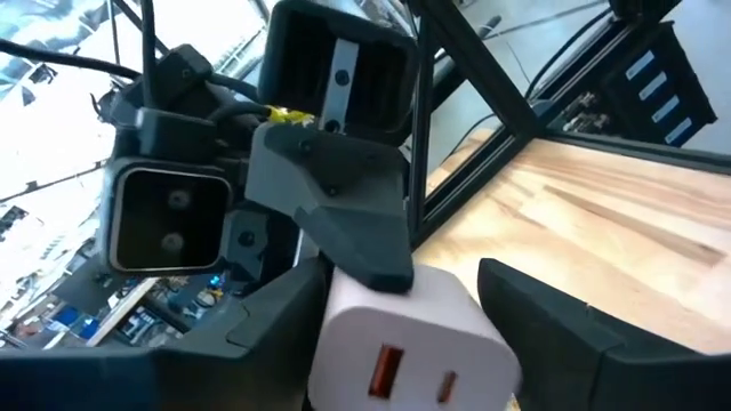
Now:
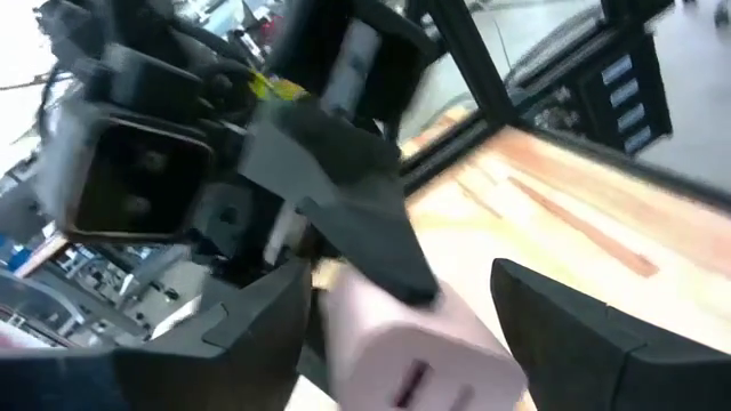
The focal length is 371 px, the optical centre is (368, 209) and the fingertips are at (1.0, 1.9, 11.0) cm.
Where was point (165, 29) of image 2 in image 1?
[201, 84]
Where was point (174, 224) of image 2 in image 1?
[210, 257]
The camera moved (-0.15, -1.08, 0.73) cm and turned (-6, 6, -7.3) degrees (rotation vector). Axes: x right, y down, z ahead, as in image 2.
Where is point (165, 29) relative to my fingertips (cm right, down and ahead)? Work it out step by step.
Match in image 1: (201, 84)
Lens distortion: small, but the point shifts too little to triangulate reliably
Depth ≈ 17.5 cm
Right of the camera ≈ -9.7 cm
Down from the camera ≈ -8.6 cm
Offset = (right, down, depth) − fingertips = (-9.7, -8.6, 17.5) − (1.0, 1.9, 11.0) = (-10.7, -10.5, 6.5) cm
Would the fingertips close on that exact spot? no
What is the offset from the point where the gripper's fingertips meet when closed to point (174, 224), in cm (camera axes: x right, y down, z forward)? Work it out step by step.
Match in image 1: (210, 257)
Lens distortion: small
With the camera's turn undone = (210, 257) rotated by (6, -6, 7.3) degrees = (160, 196)
Shift in y = 196 − 224 = -28 px
Pixels from centre = 196 − 209 = -13 px
Depth = (focal length × move down − pixels from centre × move ahead) / shift = (371 × (-1.08) − (-13) × 0.73) / (-28) = (-400.68 − (-9.49)) / (-28) = -391.19 / (-28) = 14.0 cm
Right of the camera = (x − centre x) × depth / focal length = (174 − 368) × 14.0 / 371 = -7.3 cm
Down from the camera = (y − centre y) × depth / focal length = (224 − 209) × 14.0 / 371 = 0.6 cm
Offset = (right, down, depth) − fingertips = (-7.3, 0.6, 14.0) − (1.0, 1.9, 11.0) = (-8.3, -1.3, 3.0) cm
Would the fingertips close on that exact spot? no
